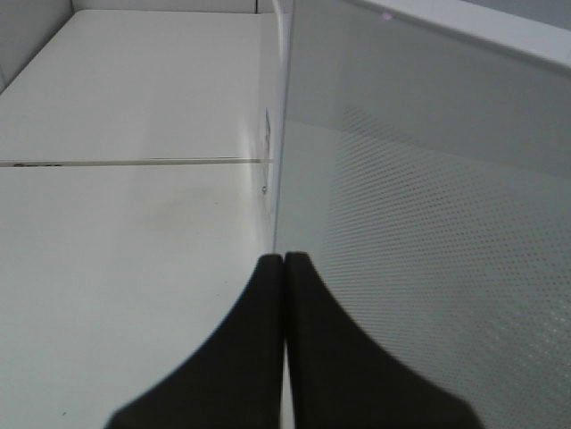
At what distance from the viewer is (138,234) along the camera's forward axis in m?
0.428

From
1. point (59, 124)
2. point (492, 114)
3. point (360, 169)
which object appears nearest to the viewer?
point (492, 114)

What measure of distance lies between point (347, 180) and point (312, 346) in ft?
0.493

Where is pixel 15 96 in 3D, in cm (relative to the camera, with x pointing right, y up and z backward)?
(-39.4, 14.5, -65.3)

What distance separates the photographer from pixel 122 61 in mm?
786

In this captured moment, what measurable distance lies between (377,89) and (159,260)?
0.941ft

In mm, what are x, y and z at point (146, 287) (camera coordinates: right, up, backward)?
(-116, -78, -375)

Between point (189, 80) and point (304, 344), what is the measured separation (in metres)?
0.710

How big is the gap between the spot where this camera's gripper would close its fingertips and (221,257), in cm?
29.3

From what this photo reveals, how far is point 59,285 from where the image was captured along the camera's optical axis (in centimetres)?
37.2

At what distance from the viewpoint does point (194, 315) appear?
353 millimetres

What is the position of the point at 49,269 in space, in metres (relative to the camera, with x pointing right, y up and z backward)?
(-0.204, -0.065, -0.386)

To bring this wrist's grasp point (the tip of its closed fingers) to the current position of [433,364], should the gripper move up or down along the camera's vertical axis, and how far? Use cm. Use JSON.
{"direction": "down", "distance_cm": 5.1}

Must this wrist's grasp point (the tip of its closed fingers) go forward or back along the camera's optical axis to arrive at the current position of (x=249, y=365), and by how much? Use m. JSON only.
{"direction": "back", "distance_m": 0.052}

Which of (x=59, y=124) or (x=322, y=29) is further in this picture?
(x=59, y=124)

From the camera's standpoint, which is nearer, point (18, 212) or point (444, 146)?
point (444, 146)

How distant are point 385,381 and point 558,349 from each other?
134 mm

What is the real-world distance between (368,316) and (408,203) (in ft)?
0.272

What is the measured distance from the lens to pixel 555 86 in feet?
0.418

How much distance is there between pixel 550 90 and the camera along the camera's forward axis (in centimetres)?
12.9

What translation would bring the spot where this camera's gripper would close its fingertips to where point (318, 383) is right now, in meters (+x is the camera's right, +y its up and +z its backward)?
(0.005, 0.004, 0.056)

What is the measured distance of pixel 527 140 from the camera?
0.462 feet

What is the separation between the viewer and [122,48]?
2.759 feet

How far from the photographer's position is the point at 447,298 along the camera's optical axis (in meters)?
0.196

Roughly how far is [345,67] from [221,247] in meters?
0.266

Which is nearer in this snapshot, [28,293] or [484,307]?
[484,307]

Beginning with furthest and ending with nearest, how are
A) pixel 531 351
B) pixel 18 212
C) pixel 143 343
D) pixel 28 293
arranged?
pixel 18 212, pixel 28 293, pixel 143 343, pixel 531 351
